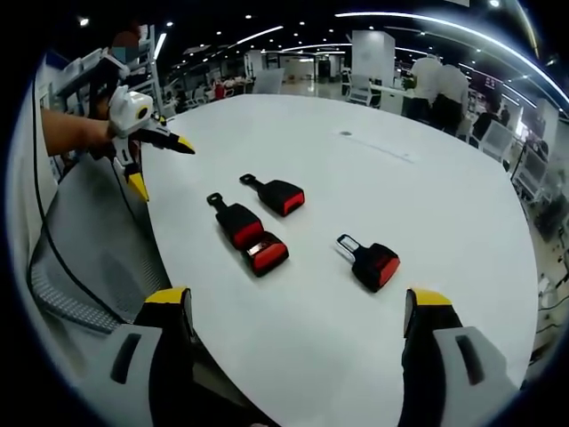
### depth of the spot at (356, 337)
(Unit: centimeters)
16.7 cm.

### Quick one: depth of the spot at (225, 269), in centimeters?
24.5 cm.

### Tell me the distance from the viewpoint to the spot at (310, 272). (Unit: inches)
9.4 in.

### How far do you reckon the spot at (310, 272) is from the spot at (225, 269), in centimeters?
11.8 cm.

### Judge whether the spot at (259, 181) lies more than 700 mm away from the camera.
No.

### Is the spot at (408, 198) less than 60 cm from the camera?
Yes.

